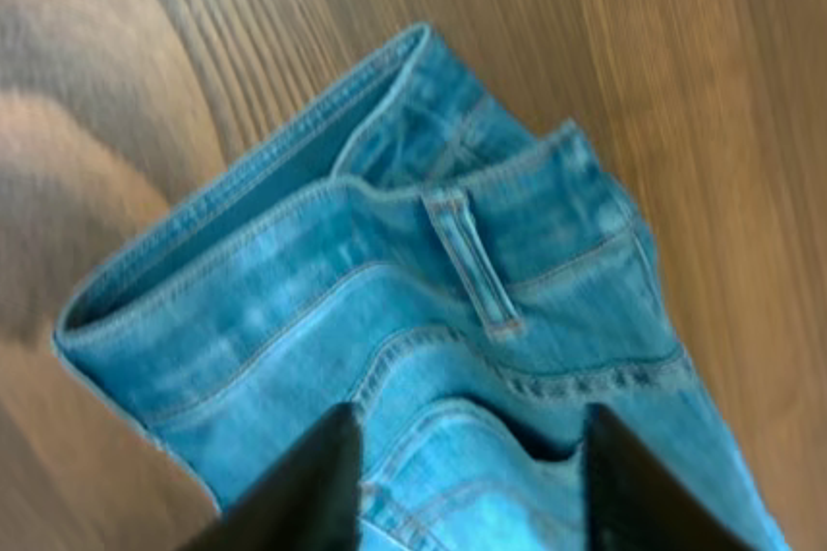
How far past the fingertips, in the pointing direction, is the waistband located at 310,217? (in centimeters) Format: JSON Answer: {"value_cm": 14.0}
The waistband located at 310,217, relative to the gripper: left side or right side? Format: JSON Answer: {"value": "left"}
